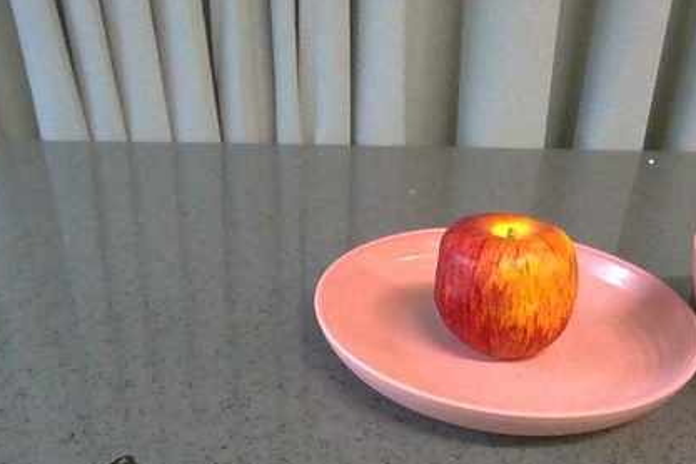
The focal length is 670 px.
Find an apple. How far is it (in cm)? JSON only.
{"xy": [503, 284], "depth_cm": 29.3}
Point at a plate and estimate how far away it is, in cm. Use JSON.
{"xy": [386, 334], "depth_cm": 35.1}
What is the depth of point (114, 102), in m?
0.703
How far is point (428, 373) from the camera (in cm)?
32.1
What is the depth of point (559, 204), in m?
0.575
